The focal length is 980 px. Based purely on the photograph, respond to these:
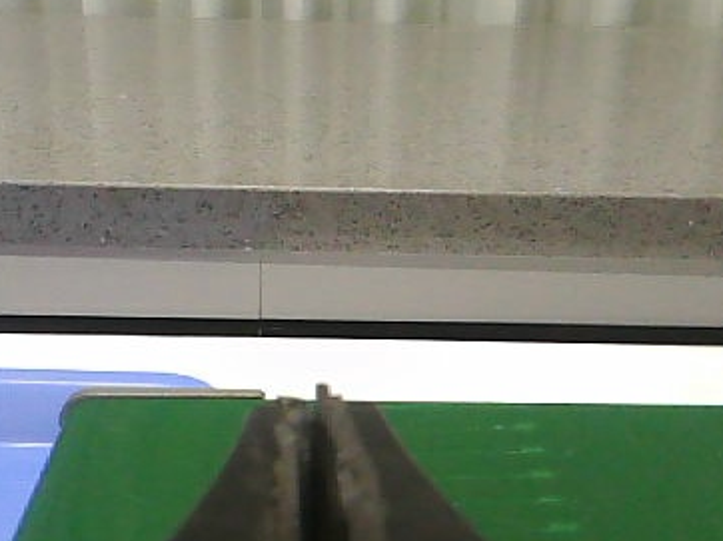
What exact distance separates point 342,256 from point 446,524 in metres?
0.48

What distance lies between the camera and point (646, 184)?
57.5 cm

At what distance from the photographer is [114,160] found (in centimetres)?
58.6

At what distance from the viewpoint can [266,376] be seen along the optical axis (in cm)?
54.4

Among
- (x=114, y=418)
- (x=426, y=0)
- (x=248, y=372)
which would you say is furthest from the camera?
(x=426, y=0)

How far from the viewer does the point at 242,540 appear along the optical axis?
0.09 metres

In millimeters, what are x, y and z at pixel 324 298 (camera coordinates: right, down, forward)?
(-22, 17, 585)

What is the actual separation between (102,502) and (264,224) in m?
0.25

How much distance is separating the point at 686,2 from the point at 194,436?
0.88 m

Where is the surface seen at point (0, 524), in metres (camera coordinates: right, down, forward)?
(-0.153, 0.108, 0.413)

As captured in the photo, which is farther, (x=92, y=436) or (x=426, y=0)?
(x=426, y=0)

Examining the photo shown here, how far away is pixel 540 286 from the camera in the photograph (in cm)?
58.8

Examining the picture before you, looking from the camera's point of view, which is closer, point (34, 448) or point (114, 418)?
point (114, 418)

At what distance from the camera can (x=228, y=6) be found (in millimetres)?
1082

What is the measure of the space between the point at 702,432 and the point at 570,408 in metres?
0.05

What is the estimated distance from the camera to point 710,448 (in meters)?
0.38

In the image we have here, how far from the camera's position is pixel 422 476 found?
0.10m

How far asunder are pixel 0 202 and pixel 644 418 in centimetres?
36.3

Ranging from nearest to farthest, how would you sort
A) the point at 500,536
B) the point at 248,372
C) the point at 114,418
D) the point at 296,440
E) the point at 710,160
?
the point at 296,440 → the point at 500,536 → the point at 114,418 → the point at 248,372 → the point at 710,160

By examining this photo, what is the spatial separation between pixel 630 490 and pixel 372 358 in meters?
0.23

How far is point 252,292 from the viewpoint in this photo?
1.906 ft

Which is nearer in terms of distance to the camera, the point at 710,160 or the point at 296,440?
the point at 296,440

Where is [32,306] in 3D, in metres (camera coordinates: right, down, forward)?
(-0.197, 0.022, 0.579)
